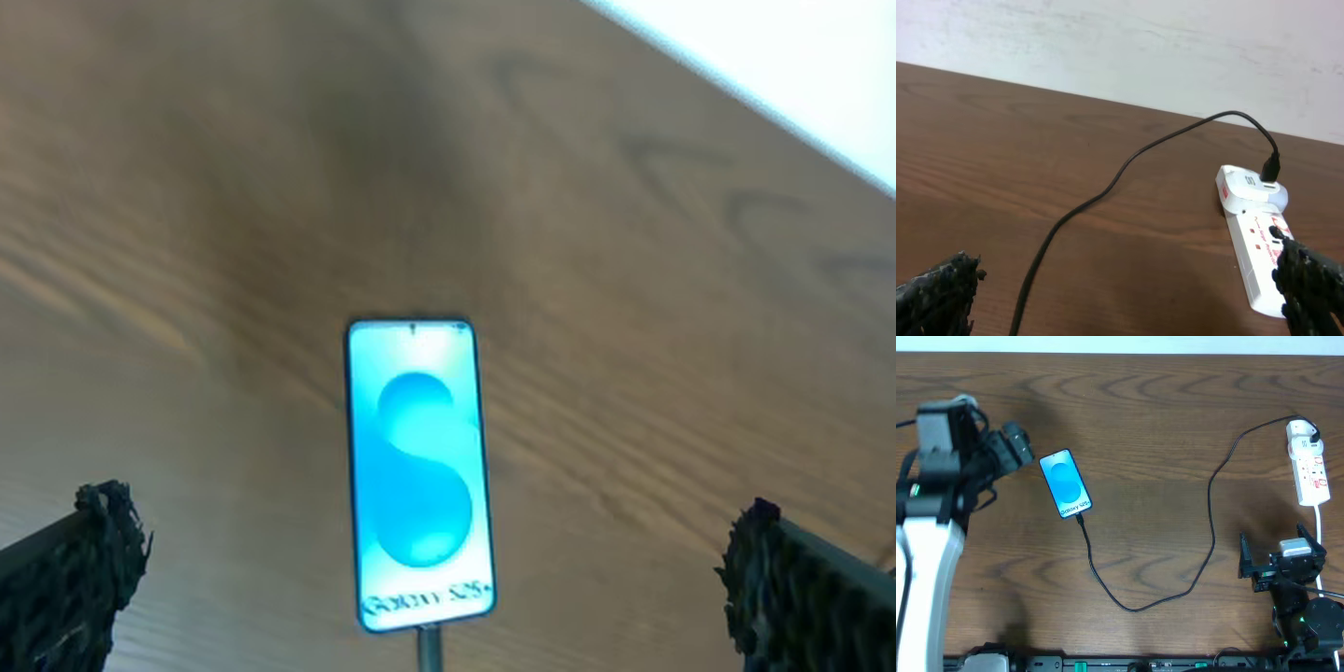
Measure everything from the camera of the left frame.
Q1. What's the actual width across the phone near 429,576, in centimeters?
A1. 7.4 cm

